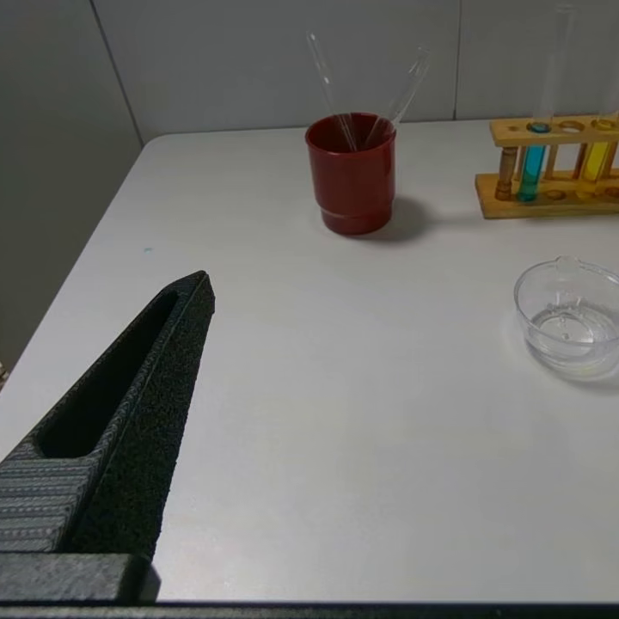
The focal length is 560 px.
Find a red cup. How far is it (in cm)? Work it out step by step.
Location: (352, 174)
Edges: (312, 175), (394, 176)
Size in the image = √((394 − 312)² + (176 − 175)²) = 82 px
True size ≈ 7.2 cm
Distance from the camera = focal length × true size ÷ size in the image = 560 × 7.2 ÷ 82 = 49.2 cm
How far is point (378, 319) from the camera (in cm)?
44.7
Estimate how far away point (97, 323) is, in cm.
45.3
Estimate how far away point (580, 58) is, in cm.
65.7
